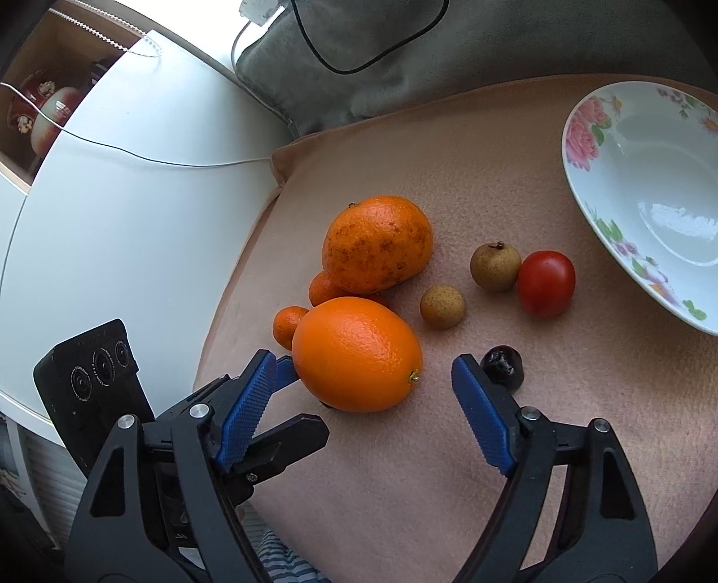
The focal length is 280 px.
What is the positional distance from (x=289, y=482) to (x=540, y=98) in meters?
0.38

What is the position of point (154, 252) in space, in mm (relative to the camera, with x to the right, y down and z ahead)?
(-283, -42, 298)

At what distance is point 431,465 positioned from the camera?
0.398 ft

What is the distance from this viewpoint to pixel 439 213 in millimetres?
196

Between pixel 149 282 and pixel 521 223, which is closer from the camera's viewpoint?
pixel 521 223

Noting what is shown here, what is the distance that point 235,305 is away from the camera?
35.3 cm

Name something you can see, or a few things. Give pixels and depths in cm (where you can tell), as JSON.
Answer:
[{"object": "rougher big orange", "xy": [377, 245], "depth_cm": 14.6}, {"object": "cherry tomato", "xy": [546, 283], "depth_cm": 10.7}, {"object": "big smooth orange", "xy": [357, 354], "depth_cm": 12.4}, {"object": "white cabinet wall", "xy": [112, 202]}, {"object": "floral bowl", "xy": [584, 148]}]

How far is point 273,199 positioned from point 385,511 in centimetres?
42.8

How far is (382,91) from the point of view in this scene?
260mm

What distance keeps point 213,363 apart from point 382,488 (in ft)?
0.98

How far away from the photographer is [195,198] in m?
0.33

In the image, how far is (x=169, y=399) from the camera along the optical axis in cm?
32.4

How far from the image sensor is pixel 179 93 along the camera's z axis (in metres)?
0.27

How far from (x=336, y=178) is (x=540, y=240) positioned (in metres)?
0.25

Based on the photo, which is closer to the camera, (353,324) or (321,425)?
(321,425)

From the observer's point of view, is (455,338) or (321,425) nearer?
(321,425)

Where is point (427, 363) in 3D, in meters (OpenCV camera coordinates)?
(0.039, 0.047, 0.154)

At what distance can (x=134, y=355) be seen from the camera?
28.1 cm
